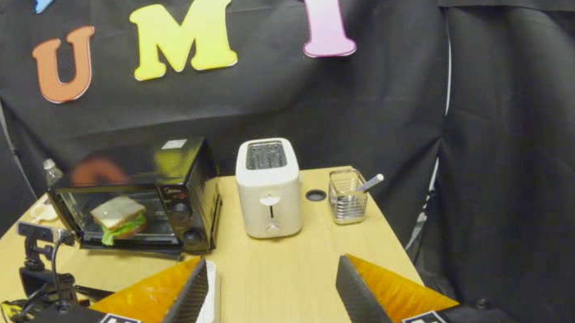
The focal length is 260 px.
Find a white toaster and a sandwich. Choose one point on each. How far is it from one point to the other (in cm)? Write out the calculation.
White toaster: at (267, 163), depth ≈ 51.8 cm
Sandwich: at (118, 213), depth ≈ 50.0 cm
Offset across the image ≈ 34.6 cm
Depth offset = 51.8 − 50.0 = 1.8 cm
Straight-line distance = √(offset across the image² + depth offset²) = √(34.6² + 1.8²) = 34.6 cm
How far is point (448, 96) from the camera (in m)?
0.756
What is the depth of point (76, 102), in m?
0.797
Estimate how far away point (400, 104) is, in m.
0.789
